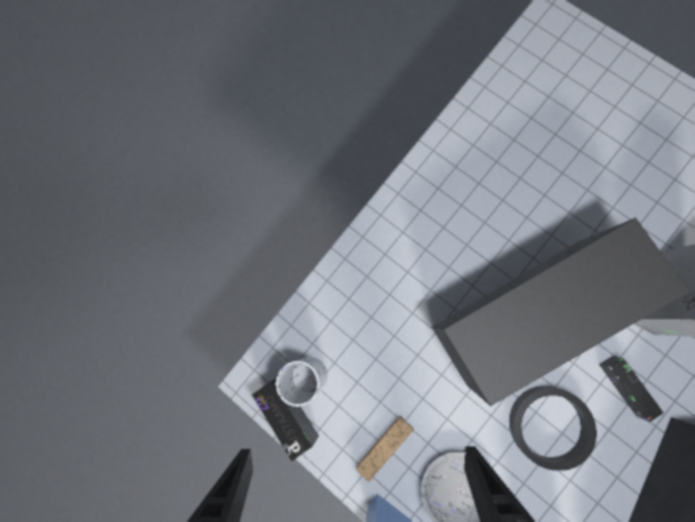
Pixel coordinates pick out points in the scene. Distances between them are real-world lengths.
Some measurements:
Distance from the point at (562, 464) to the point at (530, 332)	199 millimetres
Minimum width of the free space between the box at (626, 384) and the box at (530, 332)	55 millimetres
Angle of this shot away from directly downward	10°
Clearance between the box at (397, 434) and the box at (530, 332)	86 millimetres
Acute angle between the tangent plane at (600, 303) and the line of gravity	90°
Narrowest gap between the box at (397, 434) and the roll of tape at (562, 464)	118 millimetres
